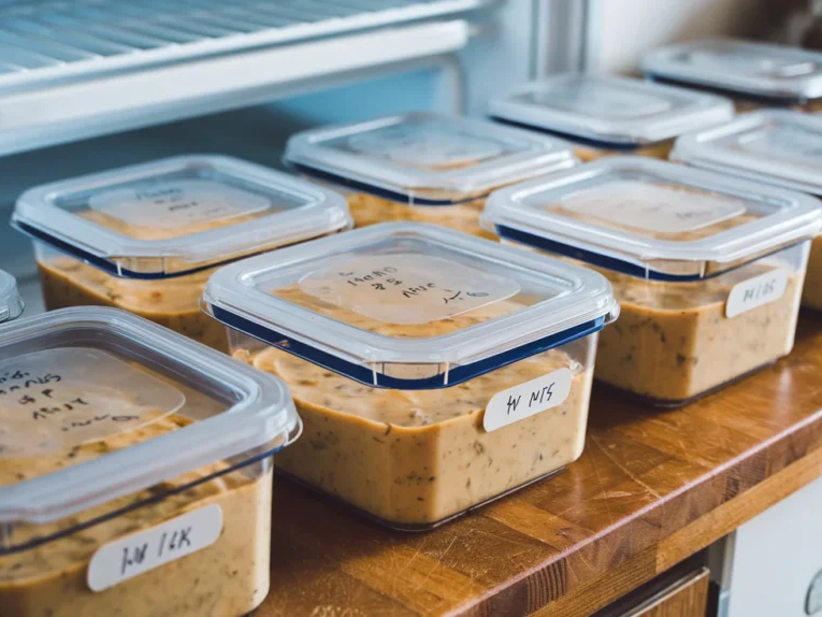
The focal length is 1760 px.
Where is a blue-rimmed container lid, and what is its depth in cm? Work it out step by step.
Pixel: (408, 302)
Edge pixels: (203, 299), (616, 310)
Span in the image = √((616 - 203)² + (310 - 299)²) = 413 px
Physical span ≈ 18.0 cm
Depth = focal length · physical span / span in the image = 1760 · 18.0 / 413 = 76.7 cm
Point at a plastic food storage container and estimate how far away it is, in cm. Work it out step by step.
Pixel: (421, 362)
Edge pixels: (206, 310), (587, 395)
Span in the image = √((587 - 206)² + (395 - 310)²) = 390 px
Physical span ≈ 16.7 cm
Depth = focal length · physical span / span in the image = 1760 · 16.7 / 390 = 75.4 cm
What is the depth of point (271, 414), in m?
0.68
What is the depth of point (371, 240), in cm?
84.0
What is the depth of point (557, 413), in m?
0.78
